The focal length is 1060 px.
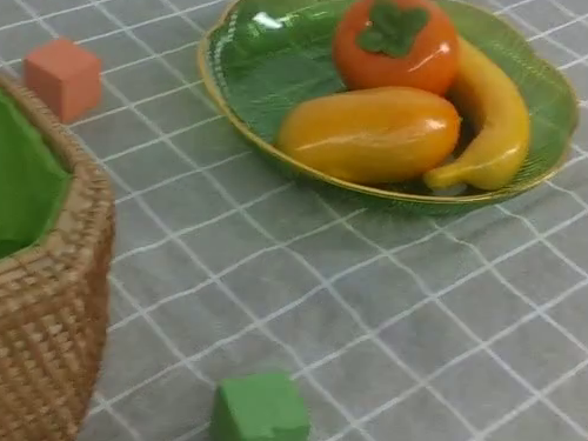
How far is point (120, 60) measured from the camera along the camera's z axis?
2.448ft

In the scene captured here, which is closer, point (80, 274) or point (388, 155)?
point (80, 274)

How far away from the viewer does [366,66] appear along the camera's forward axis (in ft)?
2.27

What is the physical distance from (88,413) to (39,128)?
0.14 meters

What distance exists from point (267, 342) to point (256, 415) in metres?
0.08

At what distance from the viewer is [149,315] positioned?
1.868 ft

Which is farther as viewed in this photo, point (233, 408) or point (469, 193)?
point (469, 193)

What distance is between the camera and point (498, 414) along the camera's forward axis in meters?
0.56

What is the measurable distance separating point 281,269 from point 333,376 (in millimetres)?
80

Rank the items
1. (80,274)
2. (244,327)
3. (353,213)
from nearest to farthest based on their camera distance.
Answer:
(80,274)
(244,327)
(353,213)

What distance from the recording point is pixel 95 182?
0.46 meters

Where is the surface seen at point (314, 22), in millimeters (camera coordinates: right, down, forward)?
(15, -145, 774)

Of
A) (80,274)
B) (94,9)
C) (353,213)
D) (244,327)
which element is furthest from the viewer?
(94,9)

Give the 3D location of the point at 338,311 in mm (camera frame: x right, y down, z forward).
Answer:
(25, 51, 599)

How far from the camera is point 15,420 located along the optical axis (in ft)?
1.46

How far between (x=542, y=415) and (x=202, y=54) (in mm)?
308

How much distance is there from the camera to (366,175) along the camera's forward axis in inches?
25.15

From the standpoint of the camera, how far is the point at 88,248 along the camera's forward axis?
429 mm

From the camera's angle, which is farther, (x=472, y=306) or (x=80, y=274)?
(x=472, y=306)

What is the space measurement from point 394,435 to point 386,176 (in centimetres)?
16.7

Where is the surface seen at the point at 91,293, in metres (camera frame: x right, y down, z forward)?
(-0.085, 0.030, 0.441)

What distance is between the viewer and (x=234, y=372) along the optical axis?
21.74 inches

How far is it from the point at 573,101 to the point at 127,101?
11.67 inches
